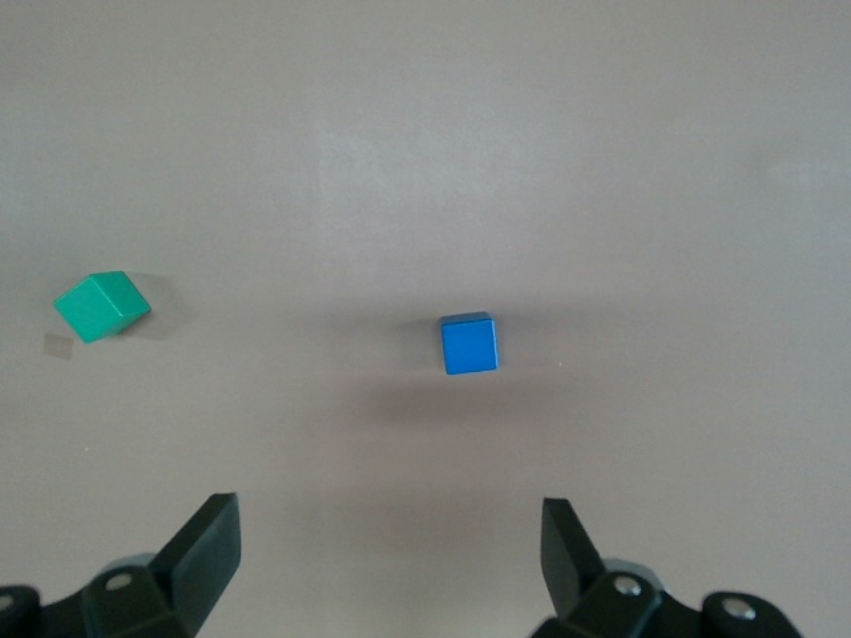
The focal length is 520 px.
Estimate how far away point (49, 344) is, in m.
0.537
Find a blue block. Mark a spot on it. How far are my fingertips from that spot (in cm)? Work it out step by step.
Where the fingertips would meet: at (395, 508), depth ≈ 16.4 cm
Blue block: at (468, 343), depth ≈ 48.3 cm
Ahead = object depth - fingertip depth = 48.3 - 16.4 = 31.9 cm
Right of the fingertips ≈ 4.8 cm
Down from the fingertips ≈ -3.9 cm
Straight-line distance = √(ahead² + right² + down²) = √(31.9² + 4.8² + (-3.9)²) = 32.5 cm
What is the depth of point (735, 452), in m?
0.554
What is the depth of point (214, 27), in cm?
48.3
